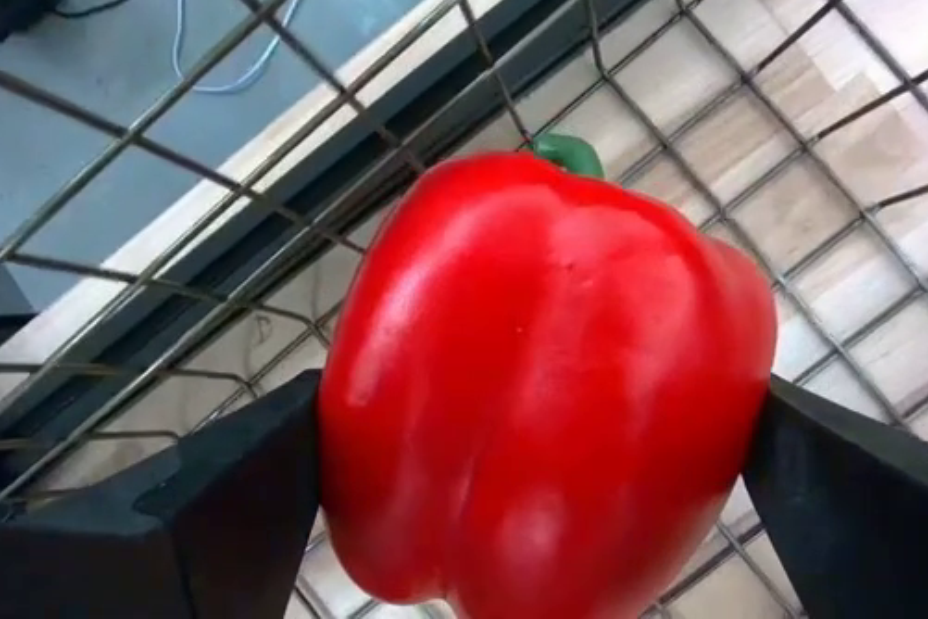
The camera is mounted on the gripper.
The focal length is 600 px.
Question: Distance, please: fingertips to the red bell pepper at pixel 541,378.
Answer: 0.027 m

